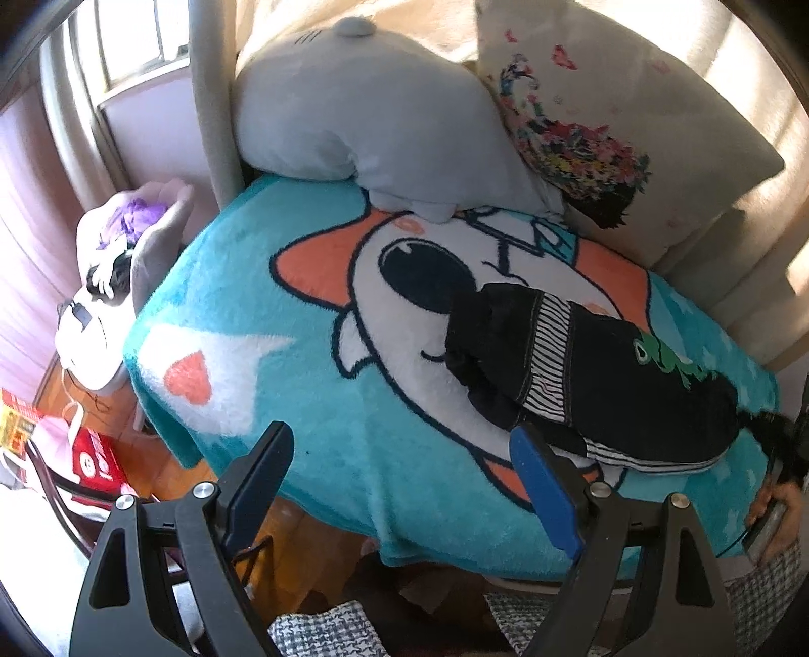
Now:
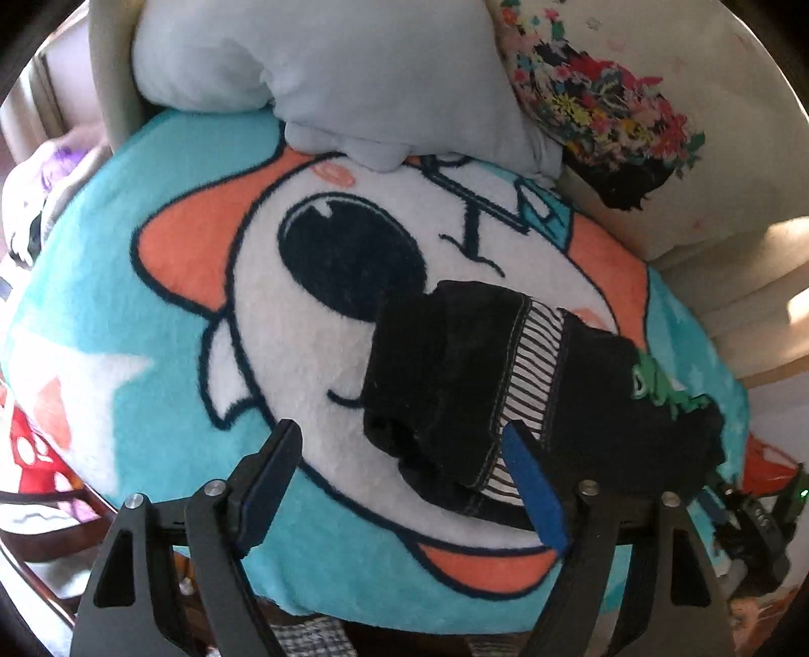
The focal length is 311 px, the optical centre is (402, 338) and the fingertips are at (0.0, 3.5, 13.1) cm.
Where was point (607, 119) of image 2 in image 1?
[581, 163]
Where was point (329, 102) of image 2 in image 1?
[398, 176]
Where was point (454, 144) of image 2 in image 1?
[484, 198]
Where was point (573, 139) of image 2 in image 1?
[564, 183]
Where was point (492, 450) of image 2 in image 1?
[527, 377]
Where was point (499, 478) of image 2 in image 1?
[534, 398]
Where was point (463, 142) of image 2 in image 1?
[490, 196]
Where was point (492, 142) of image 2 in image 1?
[510, 194]
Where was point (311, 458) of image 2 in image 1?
[409, 393]
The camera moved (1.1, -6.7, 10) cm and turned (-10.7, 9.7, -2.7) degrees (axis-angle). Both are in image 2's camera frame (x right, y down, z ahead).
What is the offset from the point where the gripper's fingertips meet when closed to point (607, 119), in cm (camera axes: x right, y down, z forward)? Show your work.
Match in image 1: (581, 163)
Lens distortion: too large to triangulate
Estimated depth ≈ 14.5 cm
Right of the camera ≈ 14.9 cm
Down from the camera ≈ -16.0 cm
From the fingertips = (right, down, depth) − fingertips = (14.9, -16.0, 14.5) − (0.0, 3.5, 13.1) = (14.9, -19.5, 1.4) cm
If I closed now, would that point be between the fingertips? no
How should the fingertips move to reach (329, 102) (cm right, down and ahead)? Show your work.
Match in image 1: (398, 176)
Lens distortion: too large to triangulate
Estimated depth ≈ 17.3 cm
Right of the camera ≈ -5.2 cm
Down from the camera ≈ -17.2 cm
From the fingertips = (right, down, depth) − fingertips = (-5.2, -17.2, 17.3) − (0.0, 3.5, 13.1) = (-5.2, -20.7, 4.2) cm
If I closed now, would that point be between the fingertips? no
